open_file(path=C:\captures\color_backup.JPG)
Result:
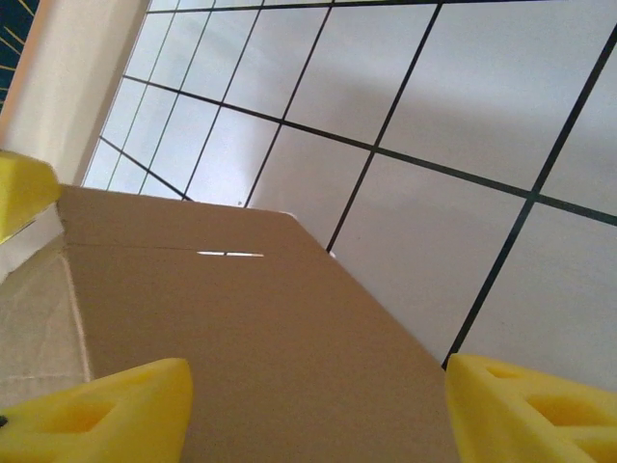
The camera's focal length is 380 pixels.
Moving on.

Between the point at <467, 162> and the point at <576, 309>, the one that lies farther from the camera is the point at <467, 162>.
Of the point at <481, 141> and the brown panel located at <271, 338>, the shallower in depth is the brown panel located at <271, 338>.
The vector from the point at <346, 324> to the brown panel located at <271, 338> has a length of 1.8 inches.
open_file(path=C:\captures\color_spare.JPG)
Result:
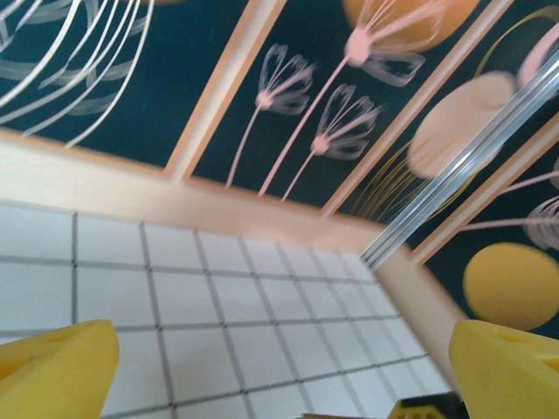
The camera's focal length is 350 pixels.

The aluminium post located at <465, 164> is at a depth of 31.9 inches.
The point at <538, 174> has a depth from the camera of 28.1 inches.
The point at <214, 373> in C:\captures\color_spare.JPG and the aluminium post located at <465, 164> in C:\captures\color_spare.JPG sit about 28.1 inches from each other.
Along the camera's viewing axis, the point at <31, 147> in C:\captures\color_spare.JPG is 17.0 inches out.
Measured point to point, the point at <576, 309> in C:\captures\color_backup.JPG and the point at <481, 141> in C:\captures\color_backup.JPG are 3.7 inches apart.
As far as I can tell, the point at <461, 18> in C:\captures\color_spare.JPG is 21.5 inches from the camera.
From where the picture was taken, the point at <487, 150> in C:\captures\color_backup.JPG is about 7.9 inches away.
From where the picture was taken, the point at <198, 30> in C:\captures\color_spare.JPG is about 16.3 inches away.
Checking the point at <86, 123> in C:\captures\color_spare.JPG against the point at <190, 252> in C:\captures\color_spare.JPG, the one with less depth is the point at <86, 123> in C:\captures\color_spare.JPG.
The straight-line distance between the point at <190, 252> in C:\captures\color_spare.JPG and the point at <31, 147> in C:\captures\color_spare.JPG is 10.8 inches.
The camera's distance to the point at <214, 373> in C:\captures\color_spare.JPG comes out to 17.8 inches.
